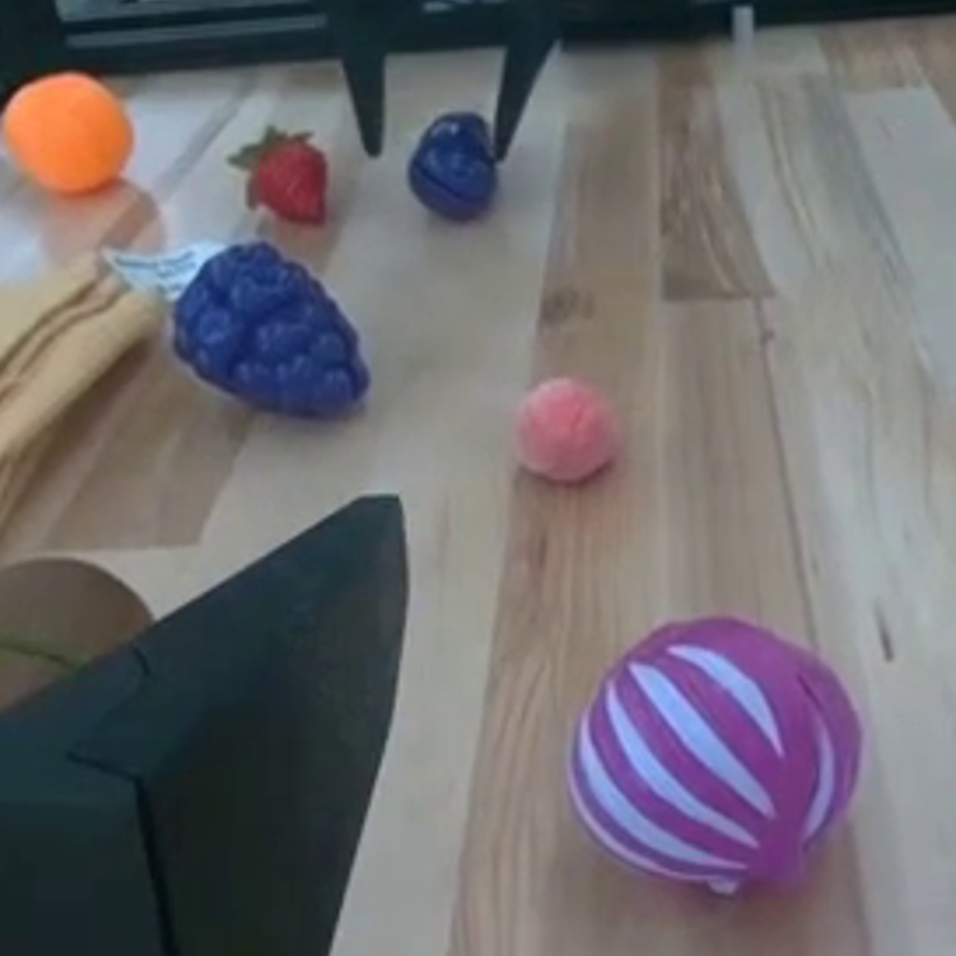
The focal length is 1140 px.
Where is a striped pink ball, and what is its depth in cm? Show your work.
Location: (716, 740)
Endpoints: (596, 697), (837, 817)
Size in the image = √((837 − 596)² + (817 − 697)²) = 269 px
Actual size ≈ 4.7 cm
Depth = focal length × actual size ÷ size in the image = 1140 × 4.7 ÷ 269 = 19.9 cm
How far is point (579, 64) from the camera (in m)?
0.615
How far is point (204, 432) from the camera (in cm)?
35.9
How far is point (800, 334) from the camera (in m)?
0.377
